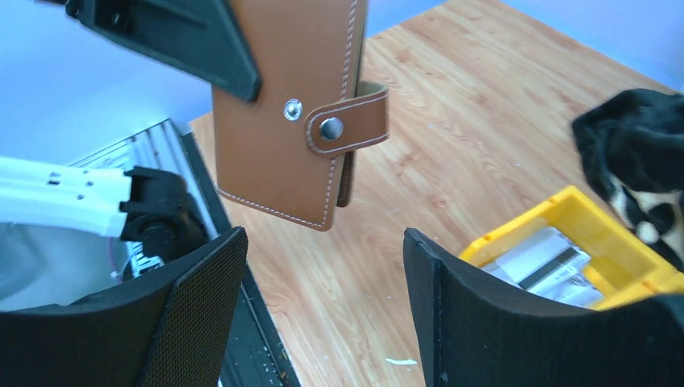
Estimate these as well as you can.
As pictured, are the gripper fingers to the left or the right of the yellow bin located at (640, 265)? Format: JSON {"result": "left"}
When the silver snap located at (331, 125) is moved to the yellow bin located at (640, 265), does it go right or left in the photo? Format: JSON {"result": "right"}
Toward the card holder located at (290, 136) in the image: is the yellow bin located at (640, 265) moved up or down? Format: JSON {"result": "up"}
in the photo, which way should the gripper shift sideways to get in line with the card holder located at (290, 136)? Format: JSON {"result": "left"}
